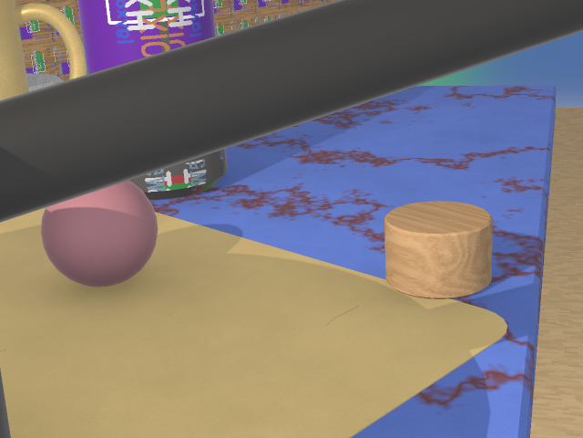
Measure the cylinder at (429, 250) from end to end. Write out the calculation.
Real size: about 3.7 cm
Endpoints: (385, 250), (491, 250)
Apparent size = 491 - 385 = 106 px
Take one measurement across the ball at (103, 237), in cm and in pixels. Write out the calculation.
Real size: about 4.1 cm
Endpoints: (47, 256), (155, 221)
Apparent size = sqrt((155 - 47)^2 + (256 - 221)^2) = 114 px
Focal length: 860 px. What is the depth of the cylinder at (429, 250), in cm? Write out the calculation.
Depth = focal length * real size / apparent size = 860 * 3.7 / 106 = 30.0 cm
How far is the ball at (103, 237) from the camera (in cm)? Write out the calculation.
Depth = focal length * real size / apparent size = 860 * 4.1 / 114 = 30.9 cm
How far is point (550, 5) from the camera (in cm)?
18.1
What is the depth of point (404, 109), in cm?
60.9
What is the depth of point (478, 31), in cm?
17.7
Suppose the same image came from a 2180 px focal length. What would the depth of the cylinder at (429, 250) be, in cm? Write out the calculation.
Depth = focal length * real size / apparent size = 2180 * 3.7 / 106 = 76.1 cm
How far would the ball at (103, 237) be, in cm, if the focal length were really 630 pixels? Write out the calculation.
Depth = focal length * real size / apparent size = 630 * 4.1 / 114 = 22.7 cm
